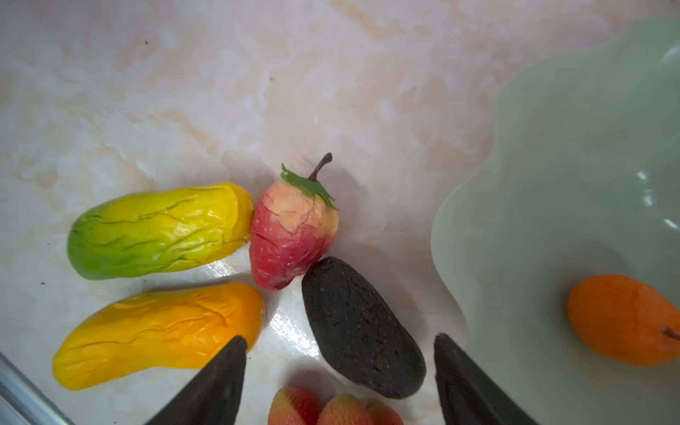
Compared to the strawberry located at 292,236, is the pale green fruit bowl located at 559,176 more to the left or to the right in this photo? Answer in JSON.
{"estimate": "right"}
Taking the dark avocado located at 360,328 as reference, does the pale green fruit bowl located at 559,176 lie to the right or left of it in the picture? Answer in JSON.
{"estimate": "right"}
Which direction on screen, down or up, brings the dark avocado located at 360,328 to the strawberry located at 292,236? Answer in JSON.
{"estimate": "up"}
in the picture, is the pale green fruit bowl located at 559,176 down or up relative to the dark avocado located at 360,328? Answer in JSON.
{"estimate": "up"}
